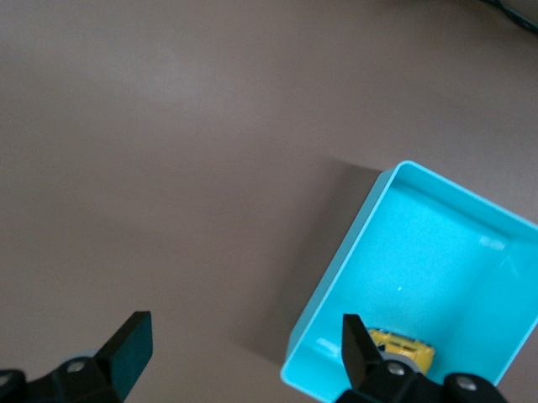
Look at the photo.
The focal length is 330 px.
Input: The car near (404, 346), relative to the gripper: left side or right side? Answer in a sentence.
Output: To line up with the car near (404, 346), the gripper must shift right.
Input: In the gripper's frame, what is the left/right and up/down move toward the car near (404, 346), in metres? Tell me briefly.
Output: Move 0.208m to the right and 0.184m down.
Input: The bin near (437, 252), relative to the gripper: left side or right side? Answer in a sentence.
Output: To line up with the bin near (437, 252), the gripper must shift right.
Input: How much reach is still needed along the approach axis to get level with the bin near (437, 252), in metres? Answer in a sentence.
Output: To be level with the bin near (437, 252), the gripper must still advance 0.312m.
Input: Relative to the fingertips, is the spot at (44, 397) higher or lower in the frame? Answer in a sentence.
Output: The spot at (44, 397) is lower in the frame.
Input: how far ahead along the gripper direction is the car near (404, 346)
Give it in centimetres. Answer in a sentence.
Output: The fingertips would draw level with the car near (404, 346) after a forward move of 28.5cm.
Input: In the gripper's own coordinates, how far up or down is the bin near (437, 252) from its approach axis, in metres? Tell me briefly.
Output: Shift 0.051m down.
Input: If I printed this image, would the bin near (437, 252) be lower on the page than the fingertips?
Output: No.
